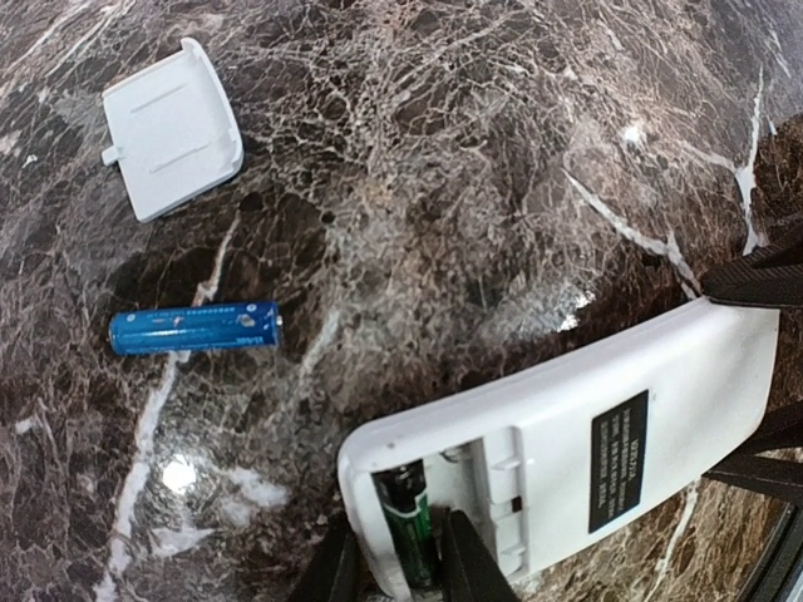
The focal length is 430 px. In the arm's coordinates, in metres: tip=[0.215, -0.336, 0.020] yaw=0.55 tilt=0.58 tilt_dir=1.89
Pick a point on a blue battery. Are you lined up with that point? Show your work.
Blue battery: at (230, 325)
Spot straight below the gripper: (401, 530)
Gap right in the image ≈ -0.038 m
Gap up in the image ≈ 0.048 m
Image right, in the arm's axes = (cos(yaw), sin(yaw)) = (cos(0.55), sin(0.55)) = (0.853, 0.523)
Image up, in the arm's axes = (-sin(yaw), cos(yaw)) = (-0.523, 0.853)
Move = gap right × image right + gap up × image up = -0.038 × (0.853, 0.523) + 0.048 × (-0.523, 0.853) = (-0.058, 0.021) m
New position = tip + move = (0.215, -0.336) + (-0.058, 0.021) = (0.157, -0.315) m
Distance to move = √((-0.058)² + 0.021²) = 0.062 m
Lined up (within 0.02 m)? 0.062 ≥ 0.02, so no
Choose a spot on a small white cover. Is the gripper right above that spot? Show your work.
Small white cover: at (177, 143)
Spot straight below the gripper: (401, 530)
Gap right in the image ≈ -0.059 m
Gap up in the image ≈ 0.098 m
Image right, in the arm's axes = (cos(yaw), sin(yaw)) = (cos(0.55), sin(0.55)) = (0.853, 0.523)
Image up, in the arm's axes = (-sin(yaw), cos(yaw)) = (-0.523, 0.853)
Move = gap right × image right + gap up × image up = -0.059 × (0.853, 0.523) + 0.098 × (-0.523, 0.853) = (-0.102, 0.053) m
New position = tip + move = (0.215, -0.336) + (-0.102, 0.053) = (0.113, -0.283) m
Distance to move = √((-0.102)² + 0.053²) = 0.115 m
Lined up (within 0.02 m)? 0.115 ≥ 0.02, so no
